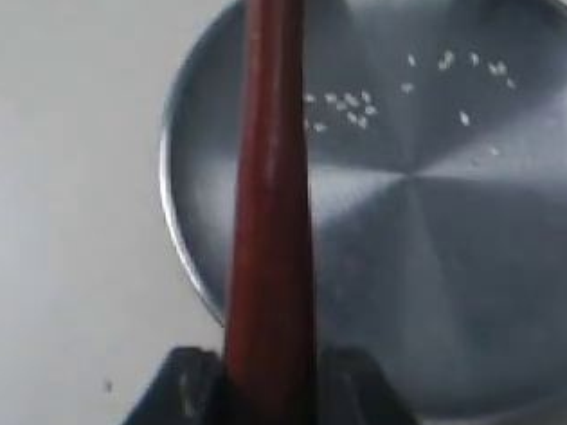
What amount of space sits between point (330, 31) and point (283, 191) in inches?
10.96

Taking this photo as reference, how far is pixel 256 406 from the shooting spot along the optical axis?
10.6cm

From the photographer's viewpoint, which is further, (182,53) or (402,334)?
(182,53)

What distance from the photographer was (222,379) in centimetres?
10.9

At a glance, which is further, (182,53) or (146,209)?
(182,53)

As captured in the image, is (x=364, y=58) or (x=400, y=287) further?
(x=364, y=58)

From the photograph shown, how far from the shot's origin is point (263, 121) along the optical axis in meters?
0.112

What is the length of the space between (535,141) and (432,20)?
0.069 metres

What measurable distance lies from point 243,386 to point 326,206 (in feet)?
0.793

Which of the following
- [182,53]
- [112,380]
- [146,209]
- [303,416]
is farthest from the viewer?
[182,53]

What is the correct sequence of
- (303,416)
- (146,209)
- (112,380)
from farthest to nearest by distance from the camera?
(146,209)
(112,380)
(303,416)

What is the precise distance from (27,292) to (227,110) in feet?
0.343

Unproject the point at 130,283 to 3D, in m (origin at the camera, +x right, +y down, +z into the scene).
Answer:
(-0.057, 0.027, 0.333)

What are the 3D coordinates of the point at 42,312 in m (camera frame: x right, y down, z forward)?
(-0.089, 0.037, 0.328)

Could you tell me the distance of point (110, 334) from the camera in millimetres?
326

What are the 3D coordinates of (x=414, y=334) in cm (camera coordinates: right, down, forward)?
(4.8, 4.4, 32.8)

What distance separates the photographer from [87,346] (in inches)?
12.73

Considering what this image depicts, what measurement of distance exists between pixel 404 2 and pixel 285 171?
290 mm

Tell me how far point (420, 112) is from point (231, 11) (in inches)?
3.53

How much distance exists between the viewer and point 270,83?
0.112 m

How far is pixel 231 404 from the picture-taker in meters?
0.107

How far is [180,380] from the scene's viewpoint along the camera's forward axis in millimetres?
105

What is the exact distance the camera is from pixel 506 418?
1.029ft
